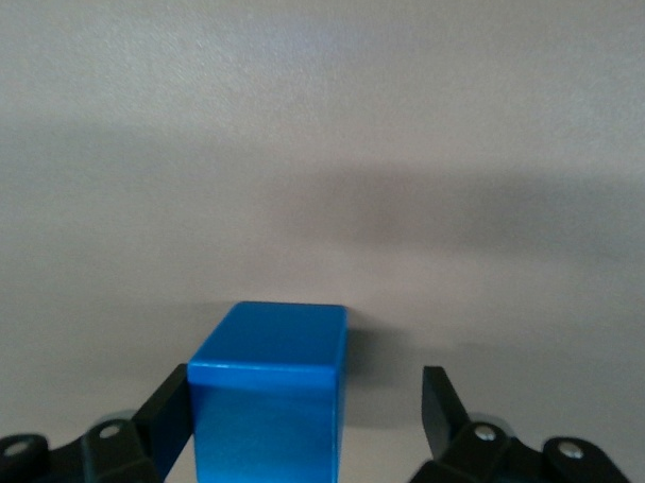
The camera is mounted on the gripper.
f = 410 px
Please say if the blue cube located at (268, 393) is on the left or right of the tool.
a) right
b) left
b
